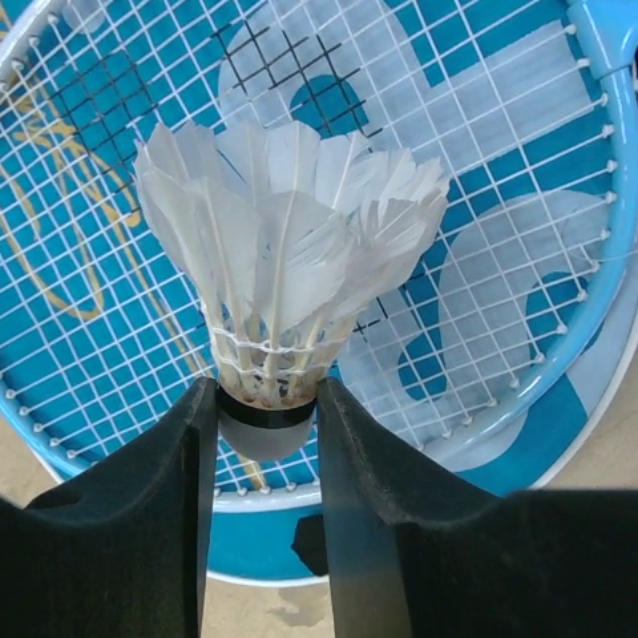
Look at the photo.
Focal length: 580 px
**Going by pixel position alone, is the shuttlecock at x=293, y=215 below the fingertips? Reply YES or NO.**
NO.

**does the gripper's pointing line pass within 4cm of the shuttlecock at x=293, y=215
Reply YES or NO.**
NO.

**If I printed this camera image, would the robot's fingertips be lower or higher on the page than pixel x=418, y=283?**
Lower.

